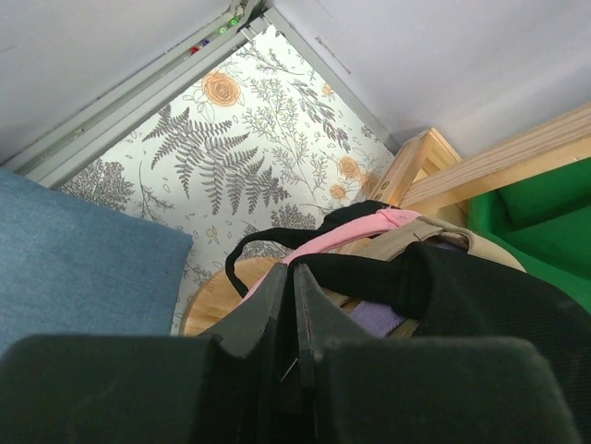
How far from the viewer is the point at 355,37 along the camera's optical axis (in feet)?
1.410

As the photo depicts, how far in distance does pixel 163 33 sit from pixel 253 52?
9.8cm

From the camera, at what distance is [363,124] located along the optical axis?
0.469 m

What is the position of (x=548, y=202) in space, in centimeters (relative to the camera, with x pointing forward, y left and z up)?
(37.7, -26.6, 2.6)

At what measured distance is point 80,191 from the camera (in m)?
0.303

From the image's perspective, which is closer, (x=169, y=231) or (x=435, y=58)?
(x=169, y=231)

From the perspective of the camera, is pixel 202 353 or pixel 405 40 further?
pixel 405 40

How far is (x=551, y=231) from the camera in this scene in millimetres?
363

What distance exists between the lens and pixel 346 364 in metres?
0.033

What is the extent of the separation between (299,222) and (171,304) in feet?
0.525

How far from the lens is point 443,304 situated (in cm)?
13.2

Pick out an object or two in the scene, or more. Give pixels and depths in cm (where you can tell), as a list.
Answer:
- black cap (462,296): 13.5 cm
- round wooden stand (217,301)

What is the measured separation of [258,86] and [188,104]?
0.086 meters

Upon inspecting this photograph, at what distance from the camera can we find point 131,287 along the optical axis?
11.04 inches

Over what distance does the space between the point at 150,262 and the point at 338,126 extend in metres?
0.279

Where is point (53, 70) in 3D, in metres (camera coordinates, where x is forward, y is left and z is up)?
(0.276, 0.191, 0.122)

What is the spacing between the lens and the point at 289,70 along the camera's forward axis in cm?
43.2

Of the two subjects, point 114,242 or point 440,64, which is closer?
point 114,242
